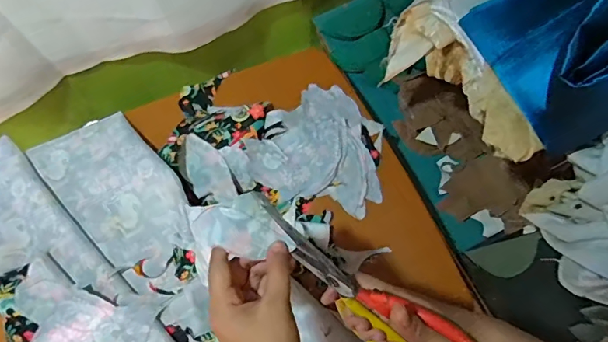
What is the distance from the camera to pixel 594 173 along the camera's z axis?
0.420 metres

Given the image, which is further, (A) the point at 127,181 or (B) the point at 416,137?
(B) the point at 416,137

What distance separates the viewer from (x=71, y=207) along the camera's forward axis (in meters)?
0.607

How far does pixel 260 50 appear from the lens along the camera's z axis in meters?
0.941

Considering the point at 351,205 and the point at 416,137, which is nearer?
the point at 351,205

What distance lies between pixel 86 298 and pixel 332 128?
386 mm

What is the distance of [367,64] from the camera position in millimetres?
781

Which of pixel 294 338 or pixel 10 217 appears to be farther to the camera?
pixel 10 217

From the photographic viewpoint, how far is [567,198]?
1.490 ft

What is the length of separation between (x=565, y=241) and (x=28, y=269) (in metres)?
0.638

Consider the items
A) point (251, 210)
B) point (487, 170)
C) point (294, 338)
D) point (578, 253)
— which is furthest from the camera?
point (487, 170)

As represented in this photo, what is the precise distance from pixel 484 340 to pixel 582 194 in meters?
0.190

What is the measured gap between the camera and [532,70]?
0.434m

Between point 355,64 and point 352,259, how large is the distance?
38.1 centimetres

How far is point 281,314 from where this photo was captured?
12.63 inches

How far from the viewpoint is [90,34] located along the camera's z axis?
0.722m

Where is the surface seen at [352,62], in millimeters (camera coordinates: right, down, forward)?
(88, -197, 795)

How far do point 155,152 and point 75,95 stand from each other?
35.9cm

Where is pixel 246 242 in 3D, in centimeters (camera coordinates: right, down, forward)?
(-4.6, 5.7, 34.4)

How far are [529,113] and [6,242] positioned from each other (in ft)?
2.166

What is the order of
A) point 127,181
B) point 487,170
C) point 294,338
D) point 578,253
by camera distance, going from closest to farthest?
point 294,338, point 578,253, point 127,181, point 487,170

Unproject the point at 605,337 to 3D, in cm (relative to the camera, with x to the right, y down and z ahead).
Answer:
(40.5, 22.4, 58.8)

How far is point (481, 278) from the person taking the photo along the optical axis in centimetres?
65.9
